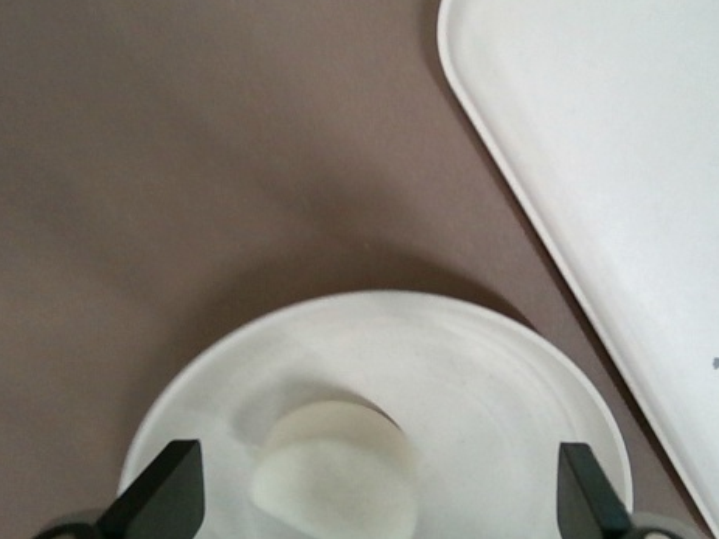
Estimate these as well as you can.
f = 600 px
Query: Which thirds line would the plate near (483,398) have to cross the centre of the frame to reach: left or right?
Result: left
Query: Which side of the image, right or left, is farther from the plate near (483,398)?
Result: left
